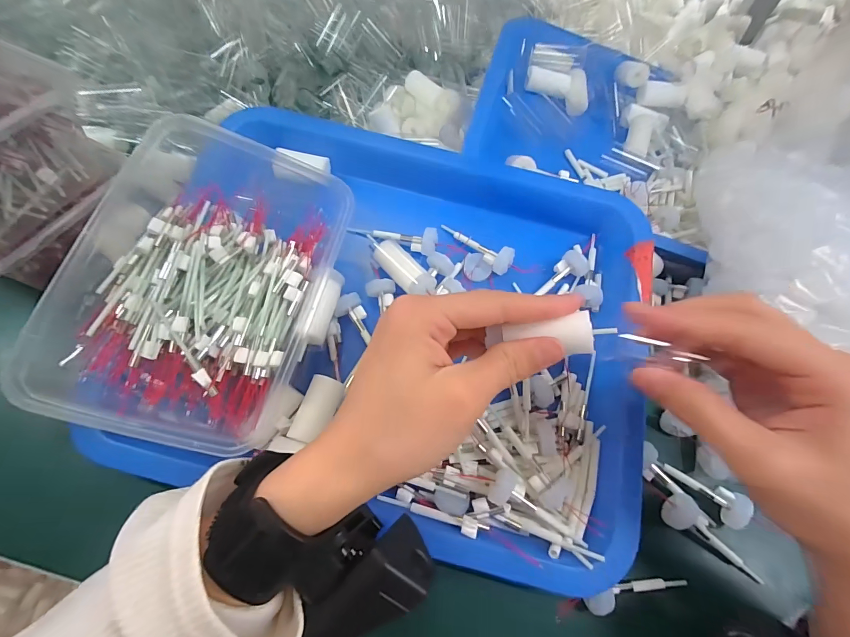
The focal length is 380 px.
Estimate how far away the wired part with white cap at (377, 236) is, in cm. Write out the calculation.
Edge pixels: (348, 231), (437, 231)
True size ≈ 6.6 cm
Size in the image = 437 − 348 = 89 px
Distance = focal length × true size / size in the image = 380 × 6.6 / 89 = 28.2 cm
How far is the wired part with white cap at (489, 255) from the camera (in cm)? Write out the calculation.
Edge pixels: (440, 227), (515, 252)
True size ≈ 5.9 cm
Size in the image = √((515 − 440)² + (252 − 227)²) = 79 px
Distance = focal length × true size / size in the image = 380 × 5.9 / 79 = 28.4 cm
